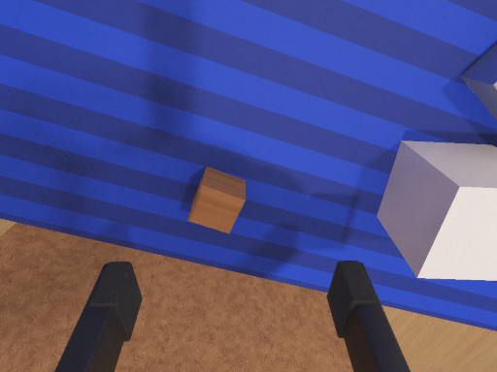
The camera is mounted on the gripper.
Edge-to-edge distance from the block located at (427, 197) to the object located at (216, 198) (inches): 2.9
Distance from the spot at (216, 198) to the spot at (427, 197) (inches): 3.5
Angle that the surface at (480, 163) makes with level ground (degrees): 90
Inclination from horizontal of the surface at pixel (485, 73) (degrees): 90
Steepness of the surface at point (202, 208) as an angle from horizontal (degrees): 0
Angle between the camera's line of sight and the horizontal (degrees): 60
